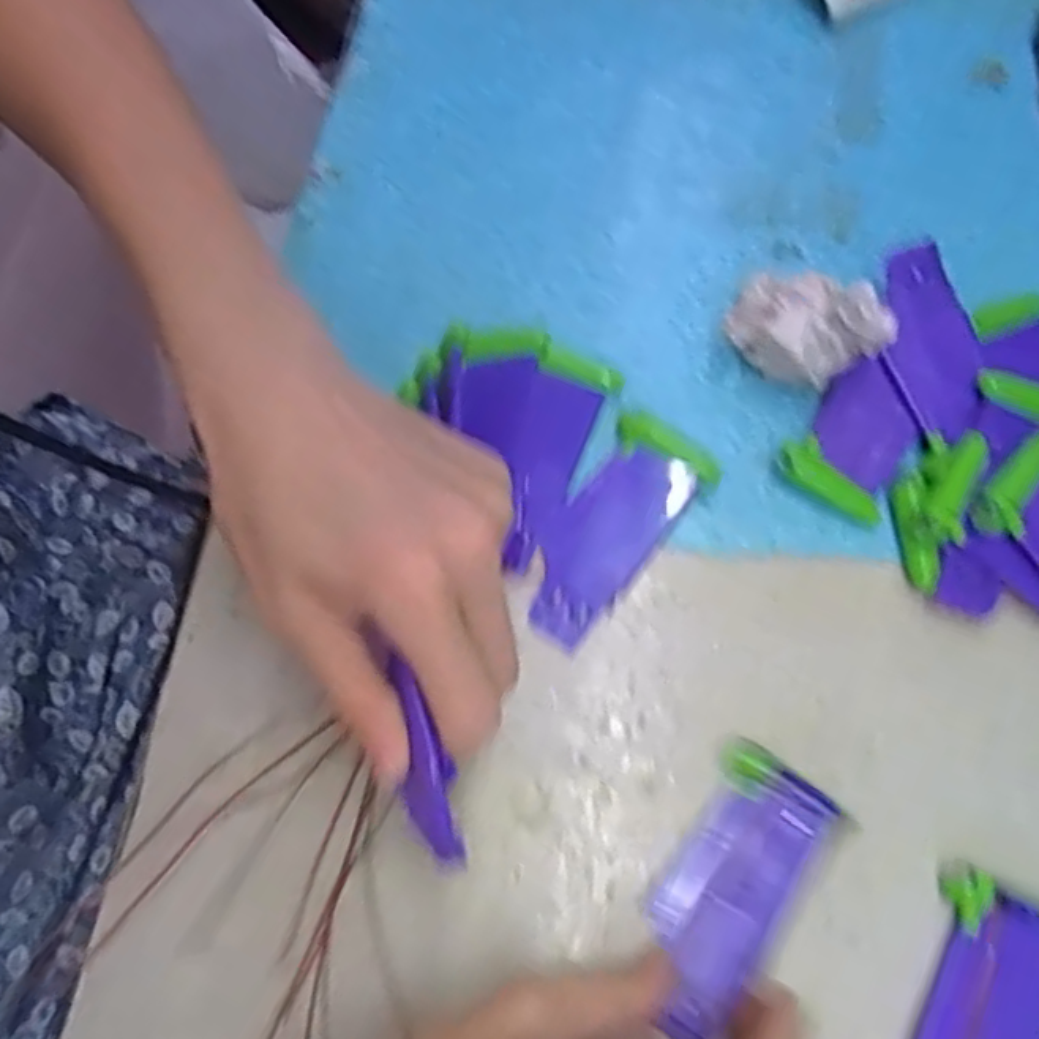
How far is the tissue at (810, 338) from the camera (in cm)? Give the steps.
Endpoints: (723, 330), (897, 330)
Physical size ≈ 6.4 cm
Apparent size = 897 - 723 = 174 px
Focal length ≈ 910 px
Distance from the camera = focal length × physical size / apparent size = 910 × 6.4 / 174 = 33.5 cm
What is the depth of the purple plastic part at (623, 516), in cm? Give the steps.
Endpoints: (680, 432), (535, 628)
Physical size ≈ 8.9 cm
Apparent size = √((680 - 535)² + (628 - 432)²) = 244 px
Distance from the camera = focal length × physical size / apparent size = 910 × 8.9 / 244 = 33.2 cm
